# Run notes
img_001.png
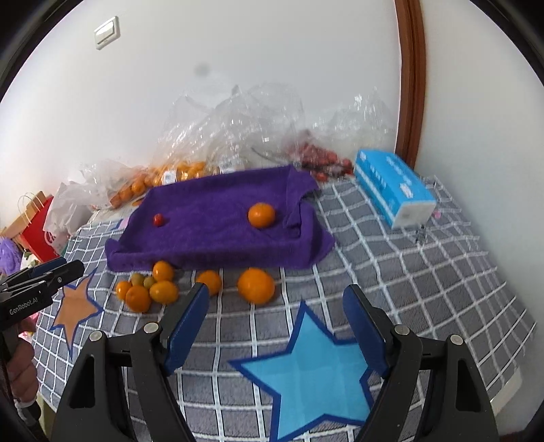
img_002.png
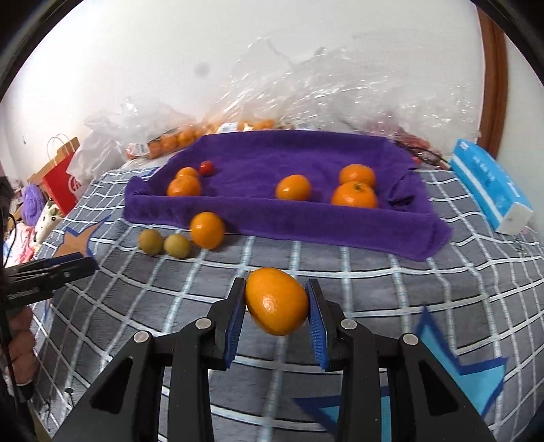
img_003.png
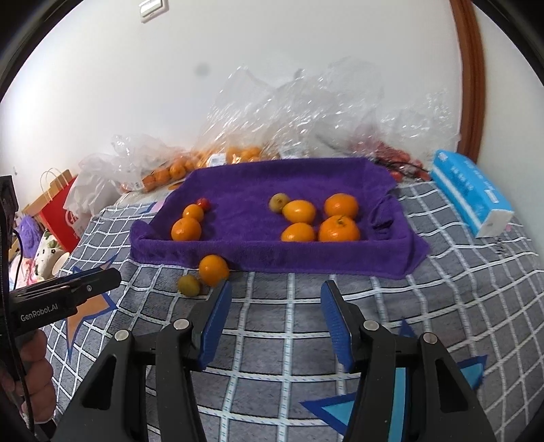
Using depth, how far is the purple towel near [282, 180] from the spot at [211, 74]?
32.6 centimetres
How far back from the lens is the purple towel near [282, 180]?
35.6 centimetres
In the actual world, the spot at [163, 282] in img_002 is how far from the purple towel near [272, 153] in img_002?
25.3 centimetres
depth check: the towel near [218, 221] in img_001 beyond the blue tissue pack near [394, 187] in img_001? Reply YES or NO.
YES
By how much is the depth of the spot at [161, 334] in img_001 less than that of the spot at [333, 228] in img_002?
10.3 centimetres
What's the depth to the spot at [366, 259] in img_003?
18.8 centimetres
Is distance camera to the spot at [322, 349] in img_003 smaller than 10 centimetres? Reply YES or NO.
NO
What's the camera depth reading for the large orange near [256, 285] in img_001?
22.4 centimetres
